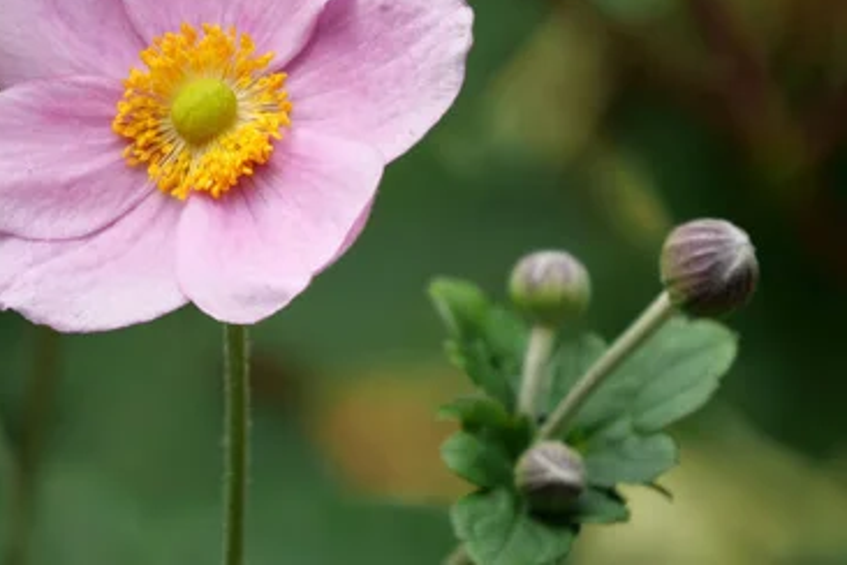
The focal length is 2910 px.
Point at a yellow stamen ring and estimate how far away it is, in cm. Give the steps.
Pixel: (202, 109)
Edge pixels: (149, 177), (255, 52)
Size in pixels = sqrt((255 - 149)**2 + (177 - 52)**2) = 164 px
Actual size ~ 1.8 cm
Distance from the camera = focal length * actual size / size in pixels = 2910 * 1.8 / 164 = 31.9 cm
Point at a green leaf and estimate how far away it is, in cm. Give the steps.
Pixel: (482, 336)
Edge pixels: (447, 281), (512, 406)
Size in pixels = sqrt((512 - 447)**2 + (406 - 281)**2) = 141 px
Actual size ~ 1.5 cm
Distance from the camera = focal length * actual size / size in pixels = 2910 * 1.5 / 141 = 31.0 cm
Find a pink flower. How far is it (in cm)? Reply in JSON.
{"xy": [190, 82], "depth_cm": 31.8}
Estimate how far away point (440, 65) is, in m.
0.29
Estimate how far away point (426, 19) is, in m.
0.30
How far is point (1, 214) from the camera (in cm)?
30.1
